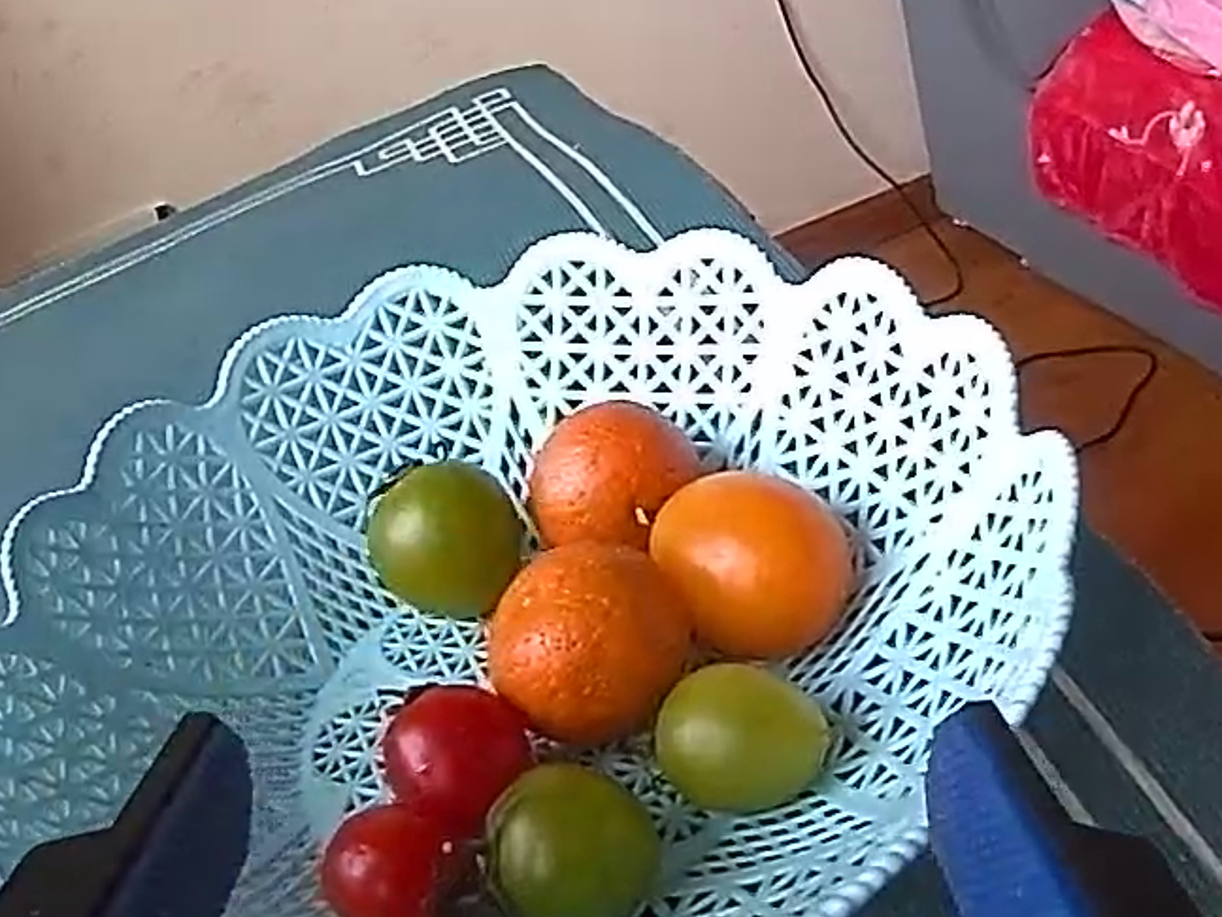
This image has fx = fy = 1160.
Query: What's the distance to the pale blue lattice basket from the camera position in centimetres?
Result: 25.8 centimeters
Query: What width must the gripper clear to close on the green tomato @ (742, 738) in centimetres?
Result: 2.9 centimeters
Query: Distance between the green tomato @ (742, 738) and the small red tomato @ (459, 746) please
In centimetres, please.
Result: 5.0 centimeters
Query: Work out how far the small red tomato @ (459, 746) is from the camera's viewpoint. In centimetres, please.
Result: 19.9 centimeters
